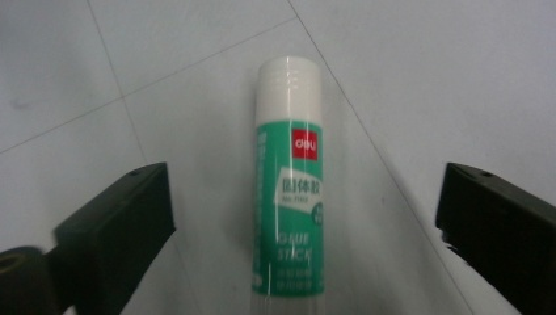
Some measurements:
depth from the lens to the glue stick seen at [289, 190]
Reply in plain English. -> The distance from the camera to the glue stick seen at [289, 190] is 9.2 cm.
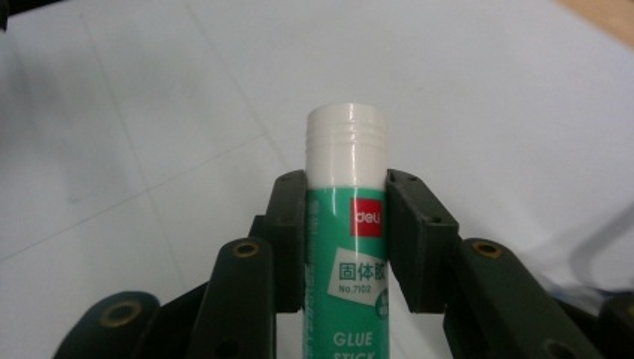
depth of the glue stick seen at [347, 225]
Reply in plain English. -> The distance from the camera to the glue stick seen at [347, 225] is 8.2 cm.
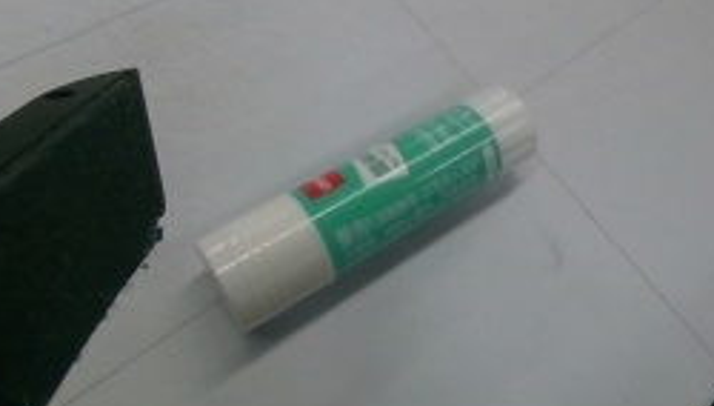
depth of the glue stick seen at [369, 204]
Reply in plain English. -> The distance from the camera to the glue stick seen at [369, 204] is 15.8 cm.
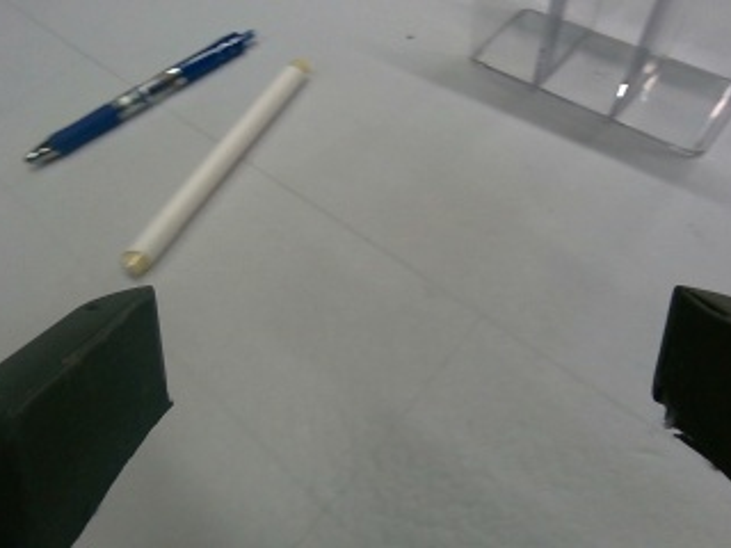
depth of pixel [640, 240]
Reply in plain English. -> The distance from the camera to pixel [640, 240] is 20.8 cm.
